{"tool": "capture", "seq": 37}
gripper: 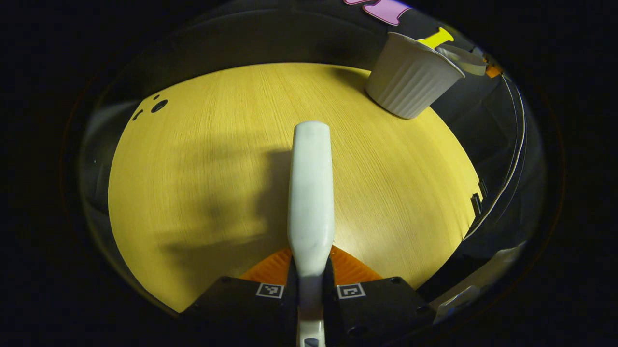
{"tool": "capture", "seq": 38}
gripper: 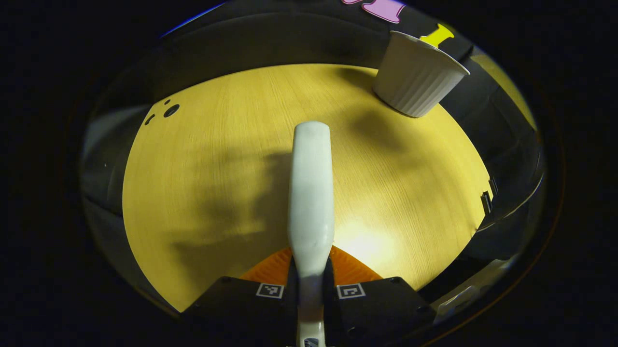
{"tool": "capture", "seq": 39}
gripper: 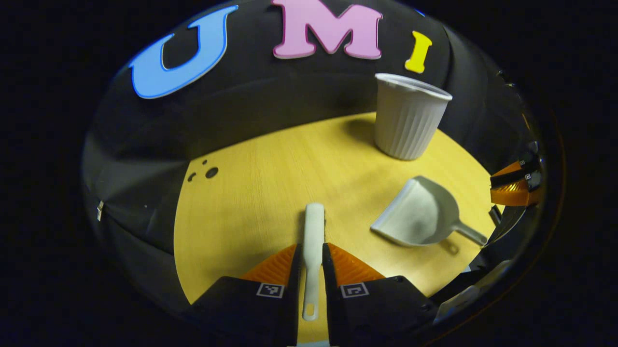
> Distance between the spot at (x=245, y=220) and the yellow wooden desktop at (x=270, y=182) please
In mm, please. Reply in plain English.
It's about 124 mm.
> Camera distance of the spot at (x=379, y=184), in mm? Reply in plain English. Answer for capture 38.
Looks like 223 mm.
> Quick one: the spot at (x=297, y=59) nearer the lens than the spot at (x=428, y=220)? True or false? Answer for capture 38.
False.
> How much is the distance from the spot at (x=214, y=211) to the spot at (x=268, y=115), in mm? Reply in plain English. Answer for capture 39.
318 mm or so.
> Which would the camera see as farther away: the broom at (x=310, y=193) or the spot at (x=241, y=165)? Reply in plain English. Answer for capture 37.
The spot at (x=241, y=165) lies farther out.
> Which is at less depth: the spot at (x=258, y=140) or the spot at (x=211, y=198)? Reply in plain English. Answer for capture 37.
That's the spot at (x=211, y=198).
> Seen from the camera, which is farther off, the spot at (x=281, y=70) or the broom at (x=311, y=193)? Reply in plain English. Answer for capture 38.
Looks like the spot at (x=281, y=70).
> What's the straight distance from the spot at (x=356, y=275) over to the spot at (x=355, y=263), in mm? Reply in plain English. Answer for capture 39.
Best guess: 17 mm.
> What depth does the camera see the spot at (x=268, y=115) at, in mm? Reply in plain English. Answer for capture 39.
About 373 mm from the camera.
